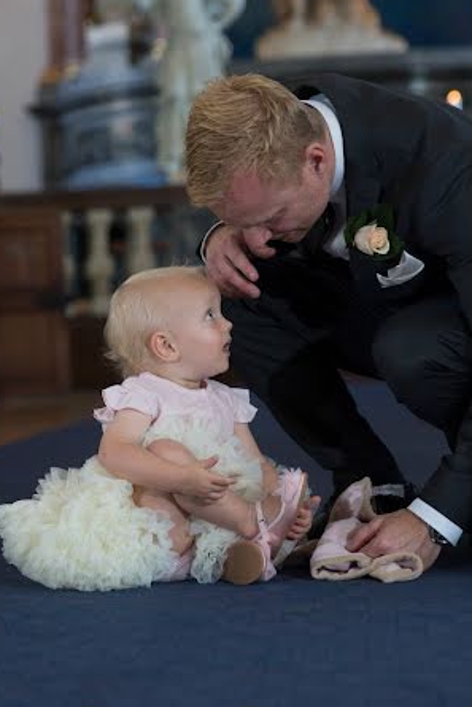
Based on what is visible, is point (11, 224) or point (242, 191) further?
point (11, 224)

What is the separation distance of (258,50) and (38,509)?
8.69 m

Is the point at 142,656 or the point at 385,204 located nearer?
the point at 142,656

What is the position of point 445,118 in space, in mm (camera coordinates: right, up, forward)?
(350, 393, 2486)

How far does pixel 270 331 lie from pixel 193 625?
823 millimetres

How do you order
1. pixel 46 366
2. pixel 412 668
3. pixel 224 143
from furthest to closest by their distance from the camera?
pixel 46 366
pixel 224 143
pixel 412 668

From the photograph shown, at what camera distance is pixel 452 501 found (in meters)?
2.37

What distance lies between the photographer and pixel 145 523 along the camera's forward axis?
7.93 feet

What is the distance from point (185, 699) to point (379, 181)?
1015 millimetres

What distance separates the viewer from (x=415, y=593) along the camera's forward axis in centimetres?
231

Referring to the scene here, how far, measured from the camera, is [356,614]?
2.18 metres

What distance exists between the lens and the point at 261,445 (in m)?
4.44

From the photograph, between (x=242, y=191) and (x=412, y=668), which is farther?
(x=242, y=191)

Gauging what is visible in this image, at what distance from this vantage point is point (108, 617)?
7.27 ft

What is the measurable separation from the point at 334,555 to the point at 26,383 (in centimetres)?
494

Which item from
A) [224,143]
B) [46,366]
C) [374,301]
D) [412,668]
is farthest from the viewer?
[46,366]

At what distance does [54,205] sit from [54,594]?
582cm

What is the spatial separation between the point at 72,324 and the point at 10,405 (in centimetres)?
120

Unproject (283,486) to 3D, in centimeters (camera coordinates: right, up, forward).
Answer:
(8, -23, 252)

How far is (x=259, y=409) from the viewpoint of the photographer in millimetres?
5605

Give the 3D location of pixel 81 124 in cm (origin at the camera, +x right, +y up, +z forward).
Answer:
(-109, 161, 1046)

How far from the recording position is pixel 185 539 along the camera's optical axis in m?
2.46

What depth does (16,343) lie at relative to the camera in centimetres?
730
